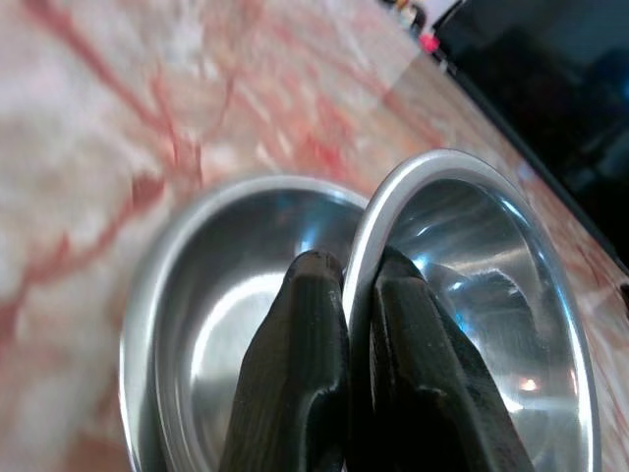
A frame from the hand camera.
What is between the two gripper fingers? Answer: The rim of the tilted metal bowl is between the gripper fingers.
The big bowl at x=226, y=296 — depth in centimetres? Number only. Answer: 16.5
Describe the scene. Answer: Two shiny metal bowls are on a surface with a red and cream marbled pattern. Black gripper fingers hold the rim of one bowl, which is tilted up beside the other. A dark, glossy panel is at the upper right.
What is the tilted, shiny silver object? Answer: A metal bowl
